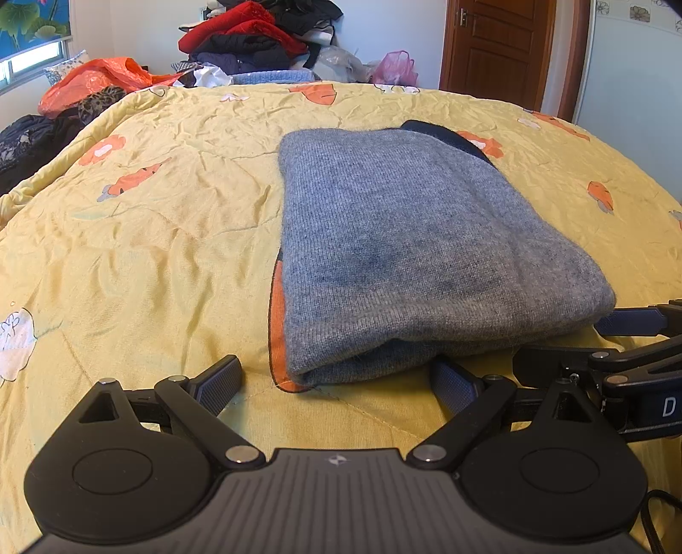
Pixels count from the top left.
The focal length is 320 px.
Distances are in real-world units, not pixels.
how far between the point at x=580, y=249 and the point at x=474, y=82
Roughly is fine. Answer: 95 inches
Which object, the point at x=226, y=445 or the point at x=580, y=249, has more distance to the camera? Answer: That would be the point at x=580, y=249.
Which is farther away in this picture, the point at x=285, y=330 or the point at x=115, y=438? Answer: Probably the point at x=285, y=330.
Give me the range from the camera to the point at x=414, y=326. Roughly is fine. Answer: 5 inches, roughly.
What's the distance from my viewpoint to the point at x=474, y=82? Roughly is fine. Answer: The depth is 74 inches.
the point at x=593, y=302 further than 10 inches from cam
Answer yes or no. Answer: No
